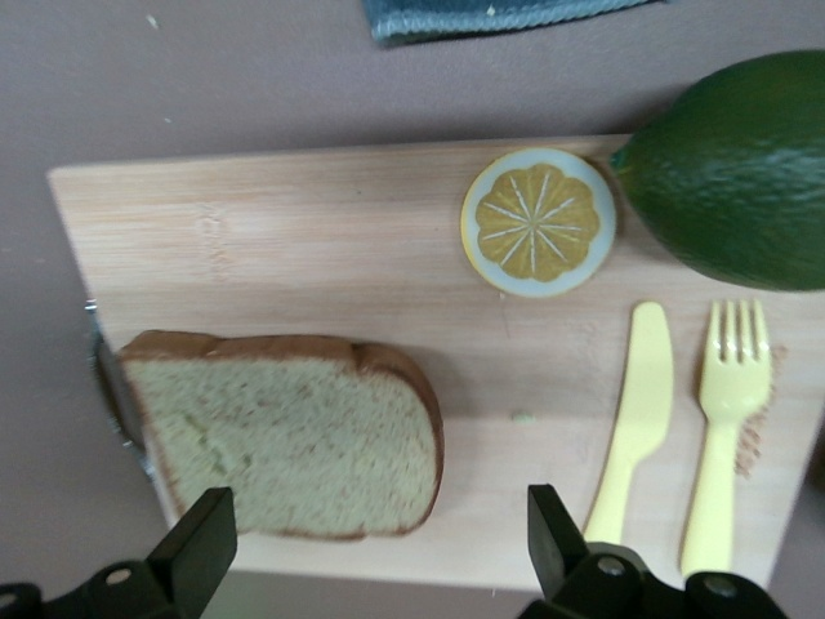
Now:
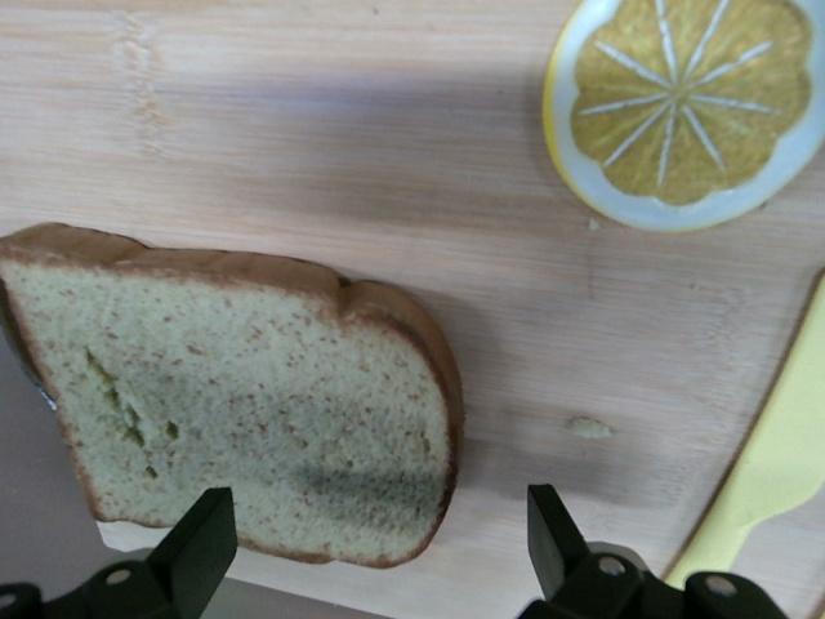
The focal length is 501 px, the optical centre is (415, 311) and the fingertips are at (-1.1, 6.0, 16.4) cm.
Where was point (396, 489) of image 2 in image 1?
[404, 477]
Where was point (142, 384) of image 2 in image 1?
[225, 431]
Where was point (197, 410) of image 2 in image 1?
[265, 443]
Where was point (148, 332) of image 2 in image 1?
[230, 395]
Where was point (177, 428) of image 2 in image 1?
[250, 458]
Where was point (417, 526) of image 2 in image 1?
[421, 500]
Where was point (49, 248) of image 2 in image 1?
[162, 349]
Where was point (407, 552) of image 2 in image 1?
[417, 519]
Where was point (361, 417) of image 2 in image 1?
[377, 431]
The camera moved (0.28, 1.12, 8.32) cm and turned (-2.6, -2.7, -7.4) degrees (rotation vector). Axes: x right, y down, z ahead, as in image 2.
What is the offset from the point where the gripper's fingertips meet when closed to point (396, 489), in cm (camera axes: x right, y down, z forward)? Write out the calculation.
Same point in image 1: (404, 477)
Lens distortion: small
With the camera's turn undone = (404, 477) rotated by (2.6, 2.7, 7.4) degrees = (408, 451)
Disparity in y = 451 − 489 = -38 px
Pixels from centre = 451 − 311 = 140 px
Depth = (focal length × move down − pixels from centre × move ahead) ÷ disparity = (501 × 1.12 − 140 × 8.32) ÷ (-38) = (561.12 − 1164.8) ÷ (-38) = -603.68 ÷ (-38) = 15.9 cm
Right of the camera = (x − centre x) × depth ÷ focal length = (396 − 415) × 15.9 ÷ 501 = -0.6 cm
Down from the camera = (y − centre y) × depth ÷ focal length = (489 − 311) × 15.9 ÷ 501 = 5.6 cm
Offset = (right, down, depth) − fingertips = (-0.6, 5.6, 15.9) − (-1.1, 6.0, 16.4) = (0.5, -0.4, -0.5) cm
Between the fingers? yes
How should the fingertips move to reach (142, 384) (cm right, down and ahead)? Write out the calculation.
Same point in image 1: (225, 431)
Lens distortion: small
With the camera's turn undone = (225, 431) rotated by (2.6, 2.7, 7.4) degrees = (241, 382)
Disparity in x = 241 − 142 = 99 px
Pixels from centre = 241 − 415 = -174 px
Depth = (focal length × move right − pixels from centre × move ahead) ÷ disparity = (501 × 0.28 − (-174) × 8.32) ÷ 99 = (140.28 − (-1447.68)) ÷ 99 = 1587.96 ÷ 99 = 16.0 cm
Right of the camera = (x − centre x) × depth ÷ focal length = (142 − 415) × 16.0 ÷ 501 = -8.7 cm
Down from the camera = (y − centre y) × depth ÷ focal length = (384 − 311) × 16.0 ÷ 501 = 2.3 cm
Offset = (right, down, depth) − fingertips = (-8.7, 2.3, 16.0) − (-1.1, 6.0, 16.4) = (-7.6, -3.7, -0.4) cm
Between the fingers? no
